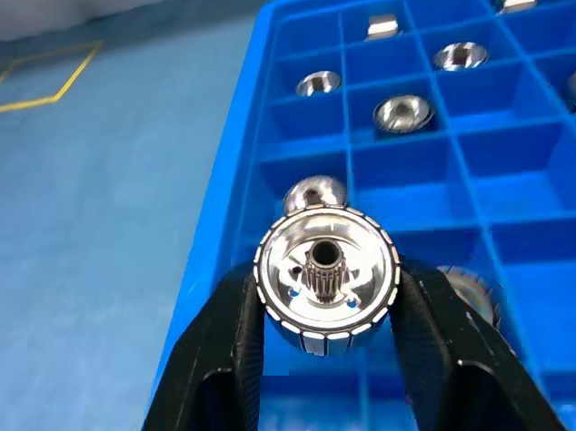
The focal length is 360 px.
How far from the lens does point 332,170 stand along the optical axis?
19.5 cm

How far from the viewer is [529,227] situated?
0.14 meters

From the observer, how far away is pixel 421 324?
0.242ft

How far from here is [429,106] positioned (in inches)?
7.94

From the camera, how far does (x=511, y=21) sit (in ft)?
0.77

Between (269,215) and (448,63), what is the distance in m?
0.16

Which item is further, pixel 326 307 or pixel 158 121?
pixel 158 121

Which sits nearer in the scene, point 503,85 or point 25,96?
point 503,85

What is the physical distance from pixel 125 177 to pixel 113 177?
13mm

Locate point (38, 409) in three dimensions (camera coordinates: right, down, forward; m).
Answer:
(-0.123, 0.096, 0.172)

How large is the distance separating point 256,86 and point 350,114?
0.201 feet

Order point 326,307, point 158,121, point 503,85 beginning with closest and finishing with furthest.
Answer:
1. point 326,307
2. point 503,85
3. point 158,121

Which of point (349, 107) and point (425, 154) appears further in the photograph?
point (349, 107)

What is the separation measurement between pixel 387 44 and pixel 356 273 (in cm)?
21.5

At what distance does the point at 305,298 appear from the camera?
0.298 feet

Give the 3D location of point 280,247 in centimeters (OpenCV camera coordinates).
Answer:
(-0.2, 0.9, 9.9)

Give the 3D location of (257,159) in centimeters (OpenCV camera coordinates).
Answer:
(-1.7, -3.0, 19.4)

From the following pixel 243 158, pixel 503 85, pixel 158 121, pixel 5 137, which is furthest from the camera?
pixel 5 137

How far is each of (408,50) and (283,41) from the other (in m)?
0.10

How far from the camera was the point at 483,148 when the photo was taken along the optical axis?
178mm

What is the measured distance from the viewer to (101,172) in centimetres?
29.2

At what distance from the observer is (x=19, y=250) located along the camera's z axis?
0.26 meters

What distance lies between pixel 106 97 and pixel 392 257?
0.39 metres
